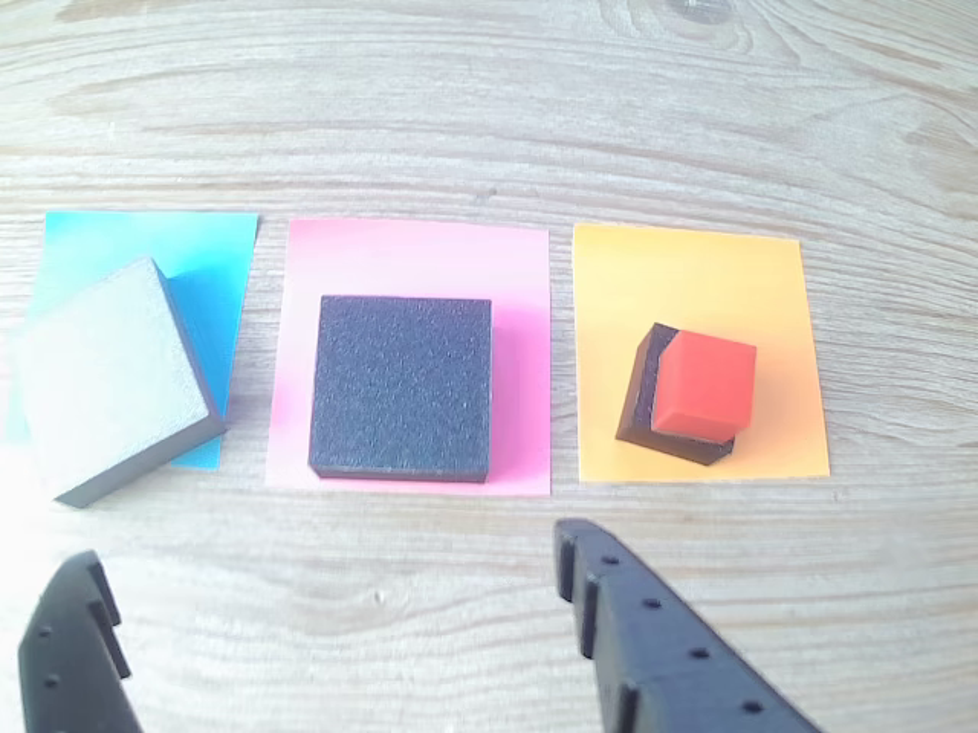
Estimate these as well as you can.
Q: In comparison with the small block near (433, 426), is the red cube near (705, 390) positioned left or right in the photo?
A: Right
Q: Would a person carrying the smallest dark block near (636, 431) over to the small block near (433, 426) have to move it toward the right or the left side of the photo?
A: Left
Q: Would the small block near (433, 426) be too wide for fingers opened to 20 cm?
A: No
